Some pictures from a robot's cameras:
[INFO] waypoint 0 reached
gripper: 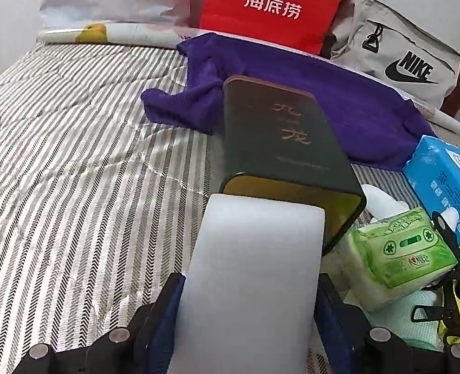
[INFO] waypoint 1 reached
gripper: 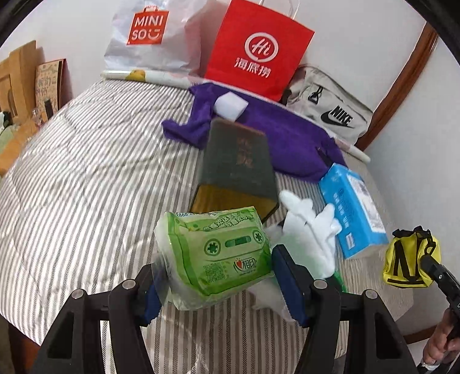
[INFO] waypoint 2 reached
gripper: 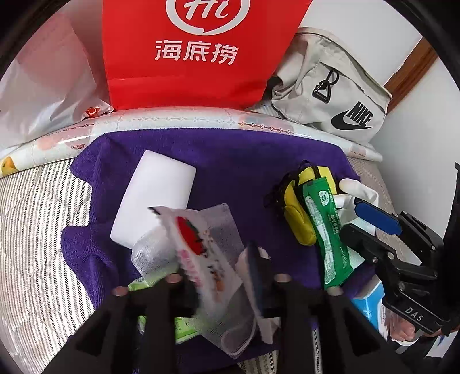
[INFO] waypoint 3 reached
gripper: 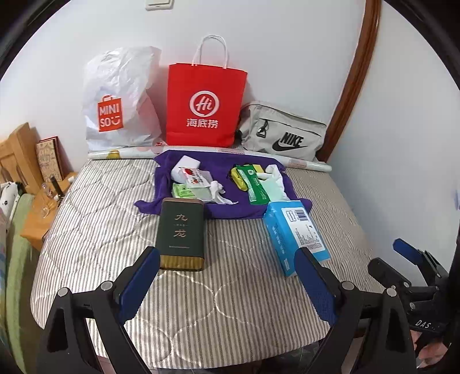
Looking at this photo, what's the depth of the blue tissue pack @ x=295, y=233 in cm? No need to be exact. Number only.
32
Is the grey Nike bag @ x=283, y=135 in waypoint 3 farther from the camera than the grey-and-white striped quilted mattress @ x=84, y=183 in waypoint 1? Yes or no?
Yes.
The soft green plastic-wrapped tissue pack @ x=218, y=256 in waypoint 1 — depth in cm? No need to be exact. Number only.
9
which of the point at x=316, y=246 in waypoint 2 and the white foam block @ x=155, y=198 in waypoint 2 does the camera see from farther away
point at x=316, y=246 in waypoint 2
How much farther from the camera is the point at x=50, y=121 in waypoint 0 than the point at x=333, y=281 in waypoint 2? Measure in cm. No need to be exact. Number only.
7
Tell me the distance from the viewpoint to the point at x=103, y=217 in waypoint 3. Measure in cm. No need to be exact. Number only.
32
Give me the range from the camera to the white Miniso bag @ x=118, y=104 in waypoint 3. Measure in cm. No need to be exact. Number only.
35
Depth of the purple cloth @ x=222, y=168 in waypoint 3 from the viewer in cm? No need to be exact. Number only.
51
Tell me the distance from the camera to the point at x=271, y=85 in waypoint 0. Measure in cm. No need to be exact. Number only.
21
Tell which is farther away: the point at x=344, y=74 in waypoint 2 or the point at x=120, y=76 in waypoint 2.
point at x=344, y=74 in waypoint 2
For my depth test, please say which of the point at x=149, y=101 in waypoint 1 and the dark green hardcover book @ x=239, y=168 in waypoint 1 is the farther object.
point at x=149, y=101 in waypoint 1
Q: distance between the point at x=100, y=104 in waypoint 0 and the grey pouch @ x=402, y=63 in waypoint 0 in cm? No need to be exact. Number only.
52
